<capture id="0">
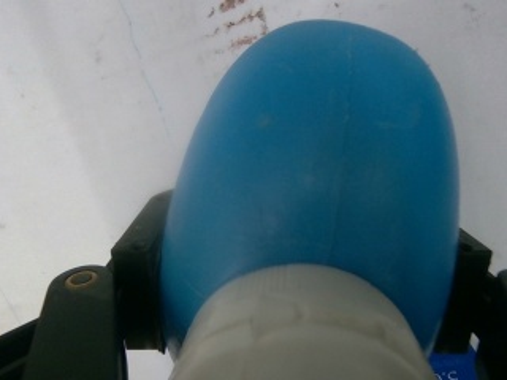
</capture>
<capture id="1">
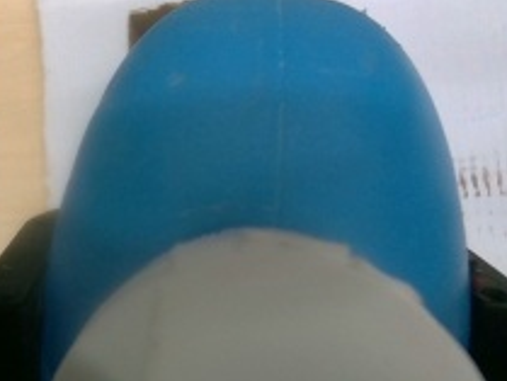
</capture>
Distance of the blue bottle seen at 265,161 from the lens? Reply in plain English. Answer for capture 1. The distance between the lens and the blue bottle seen at 265,161 is 0.08 m.
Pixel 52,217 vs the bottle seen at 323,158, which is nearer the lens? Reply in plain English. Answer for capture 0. Comparing how far pixel 52,217 and the bottle seen at 323,158 are from the camera, the nearer is the bottle seen at 323,158.
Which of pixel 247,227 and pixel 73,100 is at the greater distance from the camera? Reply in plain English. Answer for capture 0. Comparing how far pixel 247,227 and pixel 73,100 are from the camera, the farther is pixel 73,100.
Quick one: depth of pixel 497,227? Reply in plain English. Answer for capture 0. The camera sees pixel 497,227 at a depth of 0.23 m.
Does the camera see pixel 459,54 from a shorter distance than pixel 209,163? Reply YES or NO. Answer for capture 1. NO
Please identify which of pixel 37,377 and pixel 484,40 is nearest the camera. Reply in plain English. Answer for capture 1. Depth-wise, of pixel 37,377 and pixel 484,40, the nearer is pixel 37,377.
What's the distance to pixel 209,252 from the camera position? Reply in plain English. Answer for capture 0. The range from the camera to pixel 209,252 is 0.07 m.
